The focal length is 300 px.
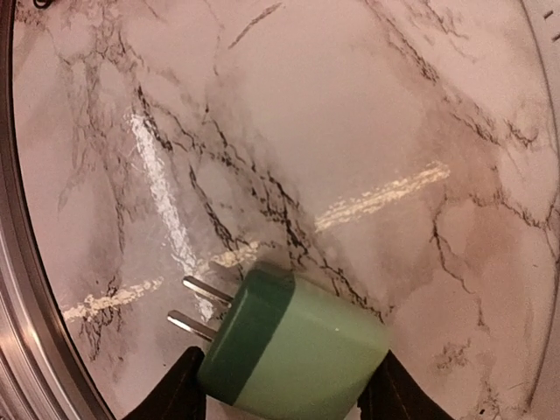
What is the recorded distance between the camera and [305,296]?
0.07 meters

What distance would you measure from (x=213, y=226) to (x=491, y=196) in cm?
10.3

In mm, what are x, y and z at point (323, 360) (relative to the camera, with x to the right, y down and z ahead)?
(13, 38, 68)

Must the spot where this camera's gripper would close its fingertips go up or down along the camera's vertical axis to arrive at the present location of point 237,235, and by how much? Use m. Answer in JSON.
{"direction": "up", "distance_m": 0.043}

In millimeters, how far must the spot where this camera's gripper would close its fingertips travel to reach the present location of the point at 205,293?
34

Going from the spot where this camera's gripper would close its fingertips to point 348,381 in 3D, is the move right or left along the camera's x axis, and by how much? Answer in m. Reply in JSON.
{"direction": "right", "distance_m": 0.019}

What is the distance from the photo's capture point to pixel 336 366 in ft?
0.23

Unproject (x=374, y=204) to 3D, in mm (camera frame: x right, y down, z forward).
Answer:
(34, -1, 97)

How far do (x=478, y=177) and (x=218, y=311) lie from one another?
0.349 feet

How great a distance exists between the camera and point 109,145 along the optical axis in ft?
0.34

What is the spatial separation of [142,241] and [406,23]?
0.432ft

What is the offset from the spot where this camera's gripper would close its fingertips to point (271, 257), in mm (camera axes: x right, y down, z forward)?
(-2, -35, 5)

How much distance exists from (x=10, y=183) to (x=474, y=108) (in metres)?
0.20

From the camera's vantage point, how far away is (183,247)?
100mm

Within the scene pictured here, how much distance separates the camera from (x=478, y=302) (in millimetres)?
94

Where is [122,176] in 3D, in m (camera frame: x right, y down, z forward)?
(-0.055, -0.012, 0.102)

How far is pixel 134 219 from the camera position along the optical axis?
101 millimetres

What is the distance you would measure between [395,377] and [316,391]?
2.1cm

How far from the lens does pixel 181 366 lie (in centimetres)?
7.4

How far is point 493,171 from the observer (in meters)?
0.09

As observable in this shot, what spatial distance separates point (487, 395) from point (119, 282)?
163 millimetres

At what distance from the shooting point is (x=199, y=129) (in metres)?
0.10
